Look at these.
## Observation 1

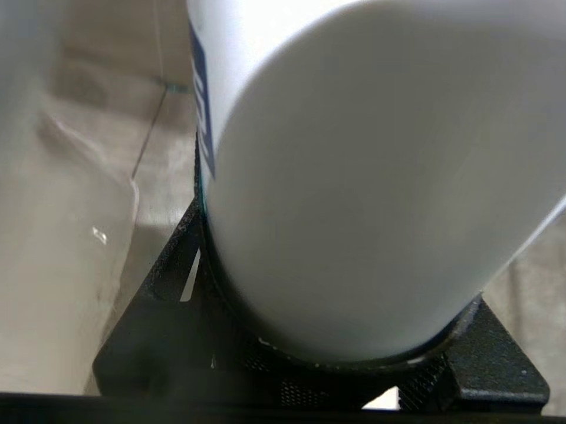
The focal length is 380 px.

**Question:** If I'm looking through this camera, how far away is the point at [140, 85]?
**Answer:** 19.1 inches

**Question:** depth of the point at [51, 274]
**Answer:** 15.3 inches

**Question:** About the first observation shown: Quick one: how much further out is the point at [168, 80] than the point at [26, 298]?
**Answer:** 4.1 inches

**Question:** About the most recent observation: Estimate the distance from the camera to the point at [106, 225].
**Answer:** 16.5 inches

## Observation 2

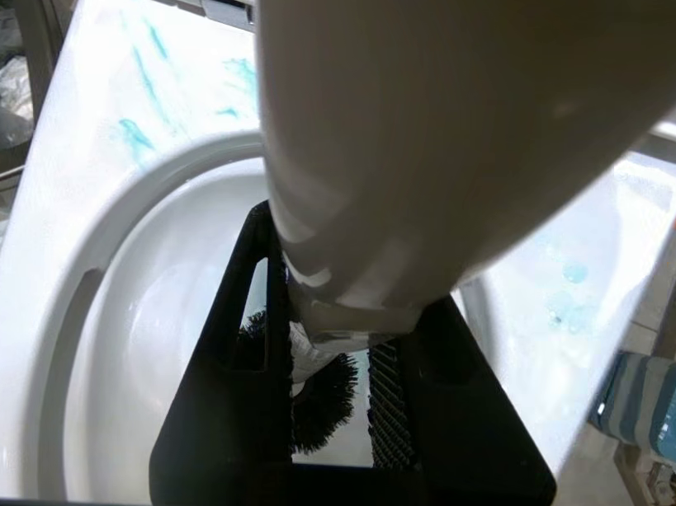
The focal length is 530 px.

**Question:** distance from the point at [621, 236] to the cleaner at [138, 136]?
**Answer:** 12.3 inches

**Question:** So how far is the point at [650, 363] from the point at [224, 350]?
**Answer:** 27.1 inches

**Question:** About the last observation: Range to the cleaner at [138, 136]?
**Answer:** 13.3 inches

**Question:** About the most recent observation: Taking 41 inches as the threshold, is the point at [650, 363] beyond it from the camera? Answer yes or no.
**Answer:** no

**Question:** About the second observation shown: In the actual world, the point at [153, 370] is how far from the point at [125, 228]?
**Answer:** 5.7 inches

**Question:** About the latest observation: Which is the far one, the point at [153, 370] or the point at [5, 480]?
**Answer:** the point at [153, 370]

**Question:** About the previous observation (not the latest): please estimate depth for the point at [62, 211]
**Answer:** 16.3 inches

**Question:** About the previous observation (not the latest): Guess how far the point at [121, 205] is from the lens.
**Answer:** 16.9 inches

